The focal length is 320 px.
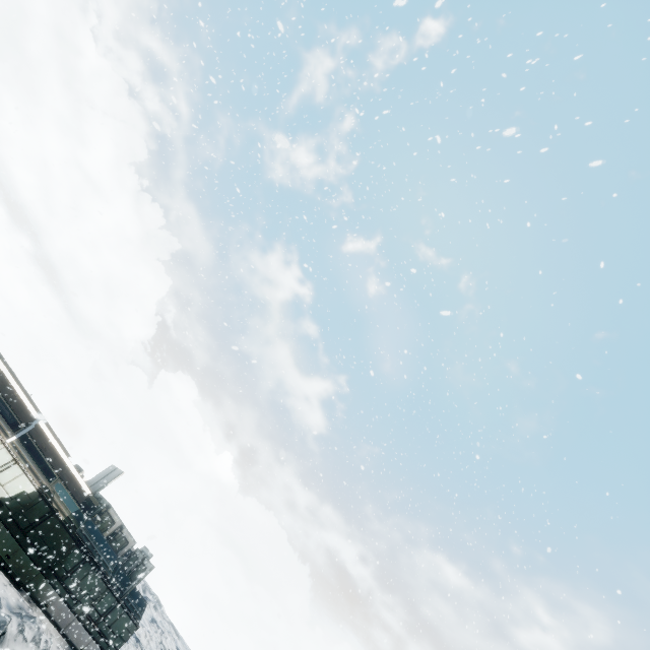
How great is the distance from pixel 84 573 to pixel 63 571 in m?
1.15

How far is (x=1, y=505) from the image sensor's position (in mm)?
17125

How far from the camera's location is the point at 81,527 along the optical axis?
1912 cm

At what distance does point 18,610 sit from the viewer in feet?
51.4

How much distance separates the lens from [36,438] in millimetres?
20047

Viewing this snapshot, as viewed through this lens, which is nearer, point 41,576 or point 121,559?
point 41,576

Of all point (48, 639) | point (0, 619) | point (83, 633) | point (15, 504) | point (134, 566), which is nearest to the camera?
point (0, 619)

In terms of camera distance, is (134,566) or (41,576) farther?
(134,566)

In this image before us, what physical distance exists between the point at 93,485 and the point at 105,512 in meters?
5.26

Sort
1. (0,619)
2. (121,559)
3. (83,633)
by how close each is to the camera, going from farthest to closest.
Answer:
(121,559) → (83,633) → (0,619)

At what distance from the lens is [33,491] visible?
18031mm

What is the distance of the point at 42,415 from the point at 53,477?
626cm

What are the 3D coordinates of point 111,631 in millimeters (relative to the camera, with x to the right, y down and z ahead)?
(-12940, 18535, 19672)

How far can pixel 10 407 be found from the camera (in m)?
19.3

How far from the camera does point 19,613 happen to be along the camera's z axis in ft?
48.5

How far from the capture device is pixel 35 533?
17.9 metres

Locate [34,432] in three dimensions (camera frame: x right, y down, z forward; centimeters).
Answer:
(-1799, 662, 2009)

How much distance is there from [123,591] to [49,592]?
4.31 m

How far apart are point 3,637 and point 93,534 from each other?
6.16 metres

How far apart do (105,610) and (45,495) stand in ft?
26.4

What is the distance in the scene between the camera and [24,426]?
19703mm

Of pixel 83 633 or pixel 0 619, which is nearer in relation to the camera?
pixel 0 619

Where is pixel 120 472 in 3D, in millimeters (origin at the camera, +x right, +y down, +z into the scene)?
(-16411, 11850, 26062)
